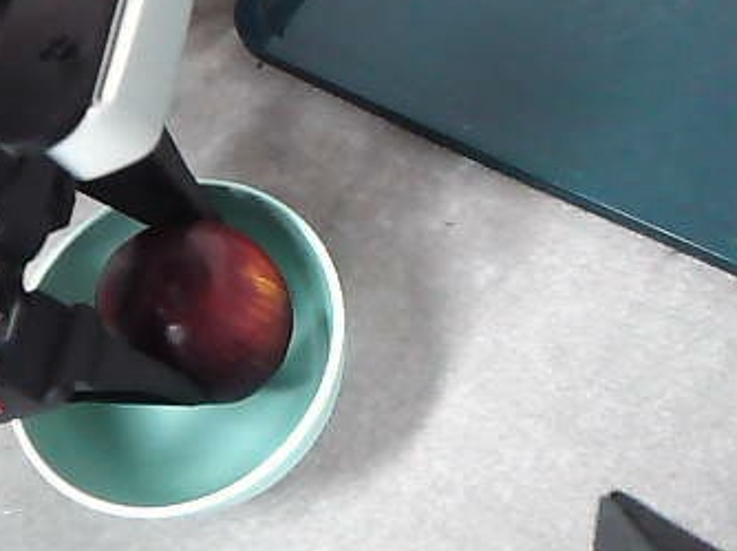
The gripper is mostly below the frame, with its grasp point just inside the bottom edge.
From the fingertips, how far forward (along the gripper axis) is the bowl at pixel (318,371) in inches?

7.7

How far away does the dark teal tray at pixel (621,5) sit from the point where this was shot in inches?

15.5

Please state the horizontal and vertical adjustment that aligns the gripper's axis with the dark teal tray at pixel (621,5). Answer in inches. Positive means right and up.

5.2, 1.3

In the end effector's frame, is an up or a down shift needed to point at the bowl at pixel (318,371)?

down

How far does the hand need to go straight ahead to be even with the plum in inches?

6.7

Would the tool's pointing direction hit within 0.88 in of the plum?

No.

